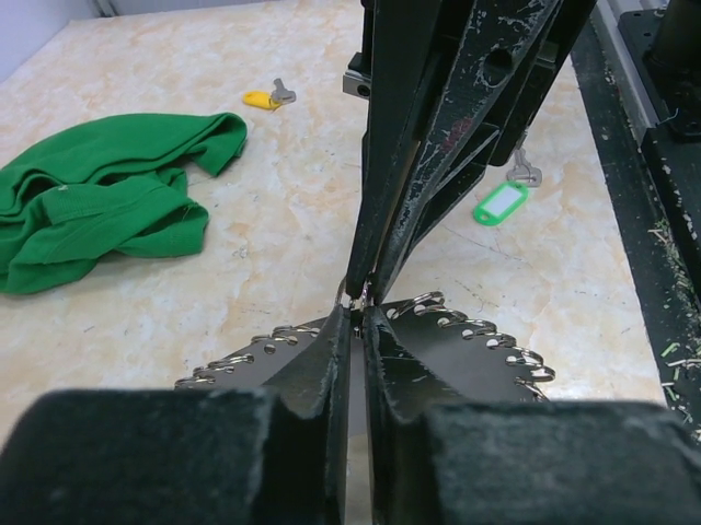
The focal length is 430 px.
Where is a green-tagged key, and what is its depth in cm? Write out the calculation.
Pixel: (509, 196)
Endpoints: (492, 193), (510, 214)
Size in pixels = √((510 - 492)² + (214 - 193)²) = 28 px
Actual size ≈ 2.1 cm
Distance from the camera = focal length × actual size / size in pixels = 430 × 2.1 / 28 = 32.2 cm
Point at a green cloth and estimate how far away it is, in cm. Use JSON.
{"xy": [95, 190], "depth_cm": 29.7}
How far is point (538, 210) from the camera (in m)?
0.307
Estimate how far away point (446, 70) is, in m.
0.121
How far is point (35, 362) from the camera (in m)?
0.289
